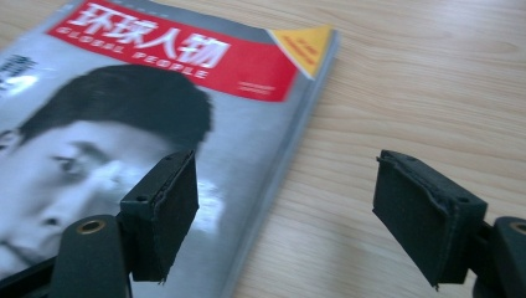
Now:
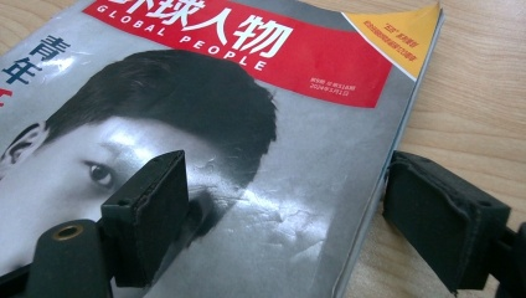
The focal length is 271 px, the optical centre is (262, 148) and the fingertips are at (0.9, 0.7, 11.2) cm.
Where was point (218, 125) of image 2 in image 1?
[167, 123]
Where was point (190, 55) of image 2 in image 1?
[144, 68]
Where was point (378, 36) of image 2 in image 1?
[293, 47]
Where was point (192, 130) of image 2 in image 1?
[147, 128]
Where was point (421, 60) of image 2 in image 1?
[318, 64]
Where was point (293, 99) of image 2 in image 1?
[226, 99]
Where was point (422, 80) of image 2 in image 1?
[324, 80]
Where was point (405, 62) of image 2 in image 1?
[308, 67]
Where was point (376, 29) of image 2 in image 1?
[292, 42]
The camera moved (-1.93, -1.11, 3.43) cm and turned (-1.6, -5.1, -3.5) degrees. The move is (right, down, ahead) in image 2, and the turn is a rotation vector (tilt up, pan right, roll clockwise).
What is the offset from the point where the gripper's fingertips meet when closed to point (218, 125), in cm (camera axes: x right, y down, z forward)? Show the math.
In image 1: (167, 123)
Lens distortion: small
With the camera's turn undone = (167, 123) rotated by (1.6, 5.1, 3.5) degrees = (195, 111)
Disparity in x = 195 - 218 = -23 px
Pixels from centre = 195 - 262 = -67 px
Depth = (focal length * move right - pixels from centre * move ahead) / disparity = (271 * (-1.93) - (-67) * 3.43) / (-23) = (-523.03 - (-229.81)) / (-23) = -293.22 / (-23) = 12.7 cm
Right of the camera = (x - centre x) * depth / focal length = (218 - 262) * 12.7 / 271 = -2.1 cm
Down from the camera = (y - centre y) * depth / focal length = (125 - 148) * 12.7 / 271 = -1.1 cm
From the fingertips = (right, down, depth) - fingertips = (-2.1, -1.1, 12.7) - (0.9, 0.7, 11.2) = (-3.0, -1.8, 1.5) cm
Between the fingers? no
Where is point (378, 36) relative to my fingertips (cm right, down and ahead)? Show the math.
In image 1: (293, 47)
Lens distortion: small
With the camera's turn undone = (293, 47) rotated by (1.6, 5.1, 3.5) degrees = (325, 40)
Disparity in x = 325 - 378 = -53 px
Pixels from centre = 325 - 262 = 63 px
Depth = (focal length * move right - pixels from centre * move ahead) / disparity = (271 * (-1.93) - 63 * 3.43) / (-53) = (-523.03 - 216.09) / (-53) = -739.12 / (-53) = 13.9 cm
Right of the camera = (x - centre x) * depth / focal length = (378 - 262) * 13.9 / 271 = 5.9 cm
Down from the camera = (y - centre y) * depth / focal length = (36 - 148) * 13.9 / 271 = -5.7 cm
From the fingertips = (right, down, depth) - fingertips = (5.9, -5.7, 13.9) - (0.9, 0.7, 11.2) = (5.0, -6.4, 2.7) cm
Between the fingers? no
